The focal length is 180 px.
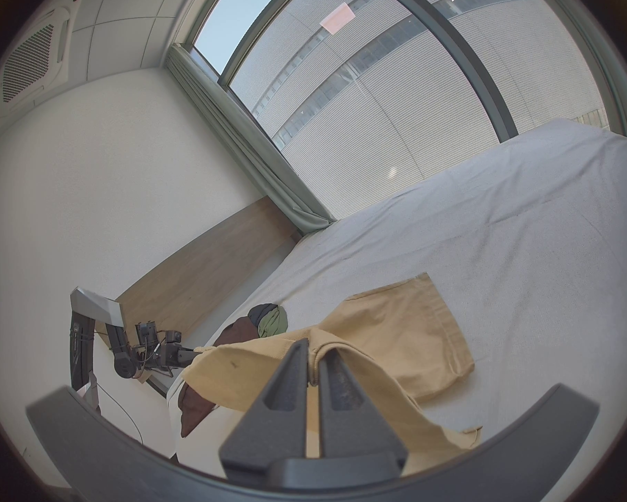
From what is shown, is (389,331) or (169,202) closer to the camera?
(389,331)

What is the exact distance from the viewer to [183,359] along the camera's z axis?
12.25 inches

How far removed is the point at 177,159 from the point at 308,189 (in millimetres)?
1008

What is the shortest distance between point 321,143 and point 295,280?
3.137ft

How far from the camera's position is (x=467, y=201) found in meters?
0.444

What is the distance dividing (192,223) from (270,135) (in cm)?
89.9

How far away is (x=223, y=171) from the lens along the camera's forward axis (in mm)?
1231

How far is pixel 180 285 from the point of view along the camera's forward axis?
0.839m

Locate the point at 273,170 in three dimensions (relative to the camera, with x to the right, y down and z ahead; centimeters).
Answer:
(-28.7, -58.6, 122.0)

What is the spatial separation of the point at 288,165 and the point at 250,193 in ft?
1.279

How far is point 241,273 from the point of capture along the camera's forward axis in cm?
109.5

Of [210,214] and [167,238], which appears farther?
[210,214]

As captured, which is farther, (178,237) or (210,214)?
(210,214)

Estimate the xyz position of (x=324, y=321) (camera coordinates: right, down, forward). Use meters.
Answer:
(0.024, 0.149, 0.364)

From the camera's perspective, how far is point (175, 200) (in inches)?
37.76

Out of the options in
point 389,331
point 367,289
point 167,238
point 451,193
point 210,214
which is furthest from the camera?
point 210,214

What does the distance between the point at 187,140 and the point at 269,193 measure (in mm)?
816

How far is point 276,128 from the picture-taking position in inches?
47.63

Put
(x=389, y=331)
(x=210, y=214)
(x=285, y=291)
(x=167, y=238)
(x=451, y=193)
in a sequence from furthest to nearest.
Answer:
(x=210, y=214) → (x=167, y=238) → (x=285, y=291) → (x=451, y=193) → (x=389, y=331)

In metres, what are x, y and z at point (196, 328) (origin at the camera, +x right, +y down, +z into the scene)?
(-0.631, 0.421, 0.817)

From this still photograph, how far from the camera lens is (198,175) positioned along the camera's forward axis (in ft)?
3.602

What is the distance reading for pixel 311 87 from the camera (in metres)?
0.937

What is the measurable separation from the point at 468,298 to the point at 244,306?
36.11 inches
